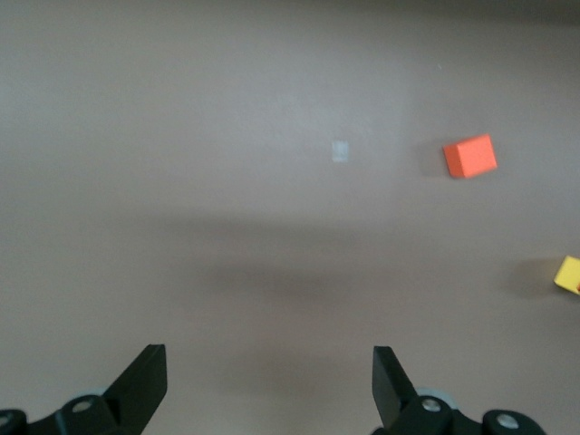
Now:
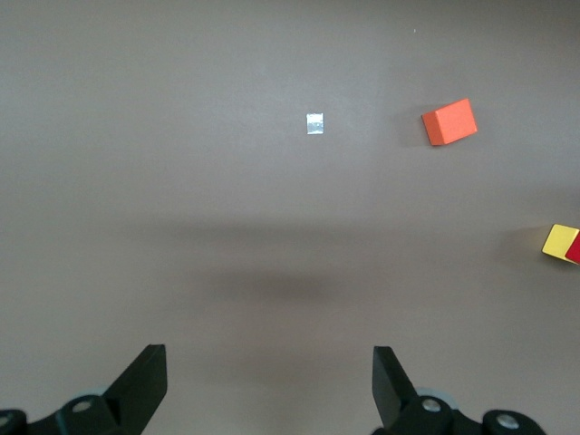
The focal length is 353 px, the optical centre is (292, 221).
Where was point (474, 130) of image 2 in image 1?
[494, 165]
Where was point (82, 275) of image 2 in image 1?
[108, 285]
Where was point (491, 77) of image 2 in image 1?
[511, 113]
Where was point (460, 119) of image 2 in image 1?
[481, 153]
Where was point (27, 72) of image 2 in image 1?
[70, 90]
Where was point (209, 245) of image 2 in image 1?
[231, 261]
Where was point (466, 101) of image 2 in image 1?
[486, 136]
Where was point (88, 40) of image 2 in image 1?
[128, 63]
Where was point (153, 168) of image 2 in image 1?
[182, 185]
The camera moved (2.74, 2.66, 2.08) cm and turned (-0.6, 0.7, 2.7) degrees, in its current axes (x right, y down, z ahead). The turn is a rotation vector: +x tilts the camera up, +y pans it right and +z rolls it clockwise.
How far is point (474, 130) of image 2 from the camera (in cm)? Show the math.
Same point in image 1: (494, 165)
Lens distortion: small
With the camera's turn undone = (494, 165) rotated by (0.6, -0.7, -2.7) degrees = (486, 152)
Shift in y = 152 - 130 = 22 px
Pixels from centre = 152 - 221 = -69 px
Depth = (focal length * move down - pixels from centre * move ahead) / shift = (353 * 2.66 - (-69) * 2.08) / 22 = (938.98 - (-143.52)) / 22 = 1082.5 / 22 = 49.2 cm
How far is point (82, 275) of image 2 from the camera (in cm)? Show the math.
Same point in image 1: (108, 285)
Lens distortion: small
With the camera's turn undone = (108, 285) rotated by (0.6, -0.7, -2.7) degrees = (106, 290)
Shift in x = 106 - 82 = 24 px
Pixels from centre = 106 - 292 = -186 px
Depth = (focal length * move right - pixels from centre * move ahead) / shift = (353 * 2.74 - (-186) * 2.08) / 24 = (967.22 - (-386.88)) / 24 = 1354.1 / 24 = 56.4 cm
